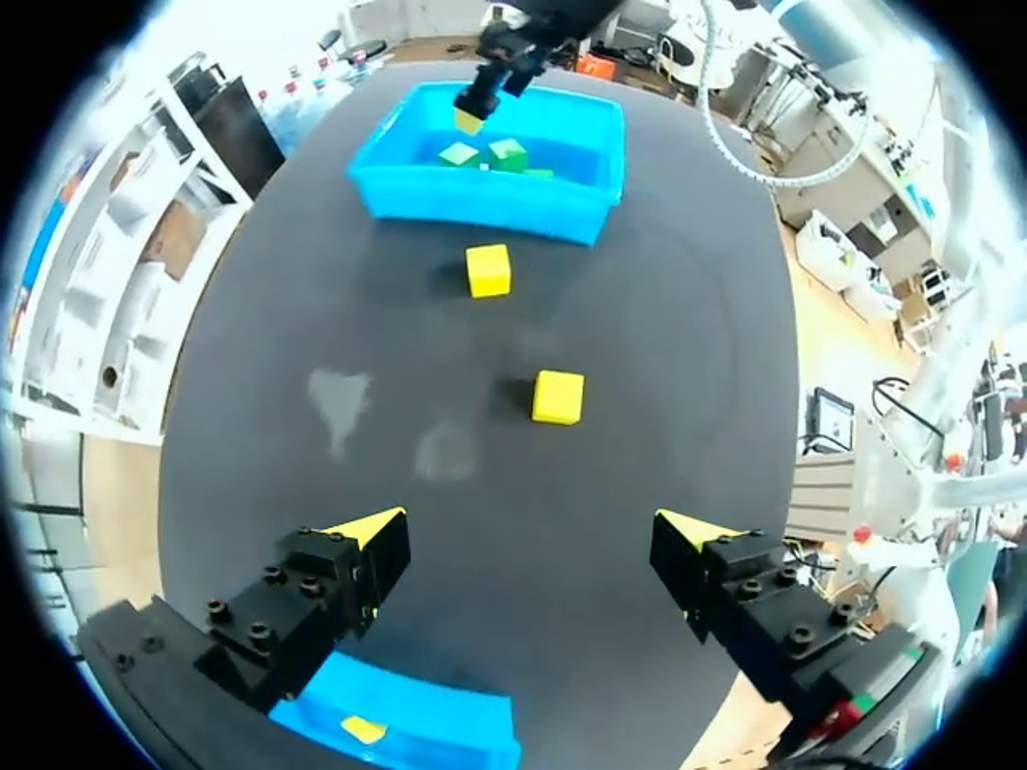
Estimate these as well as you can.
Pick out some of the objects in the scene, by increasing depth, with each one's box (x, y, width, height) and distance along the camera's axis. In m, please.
1. blue plastic bin: [348, 82, 278, 163], 0.214 m
2. green cube: [438, 143, 42, 25], 0.261 m
3. green cube: [489, 138, 39, 35], 0.264 m

